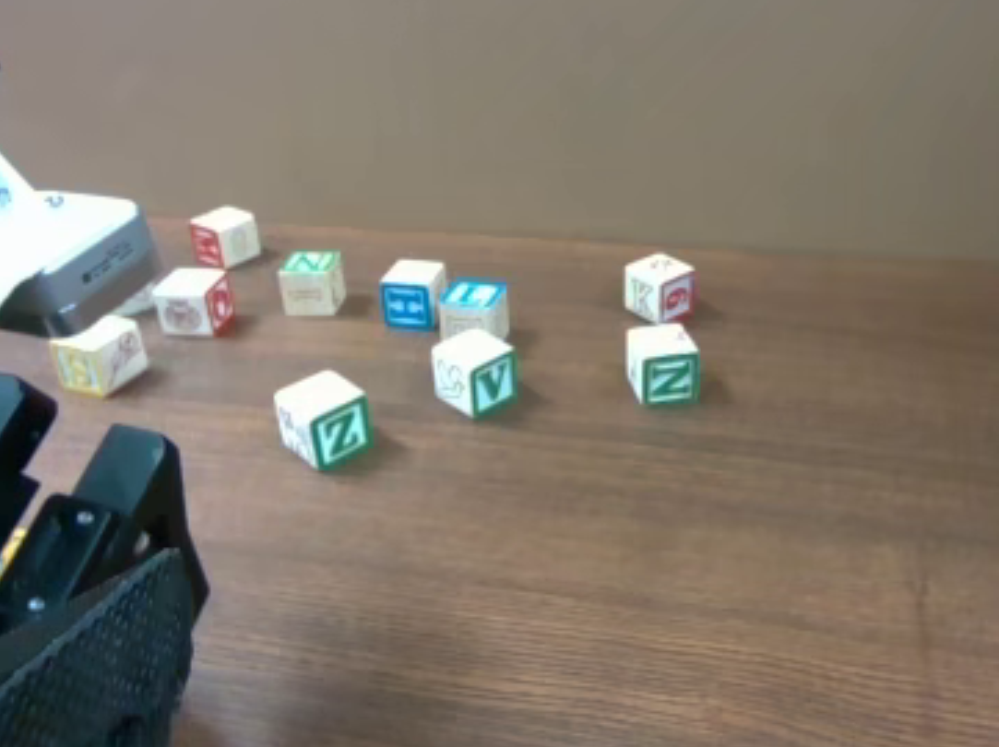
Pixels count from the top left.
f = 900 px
(1) From the camera's view, to catch the top block @ [654, 280] before it topples sideways into the pale cube @ [322, 405], put the support on its left or right side?
a: left
b: right
Solution: a: left
(2) Laying a cloth over one half of the frame, left or right, which half leaves the top block @ [654, 280] covered?
a: right
b: left
Solution: a: right
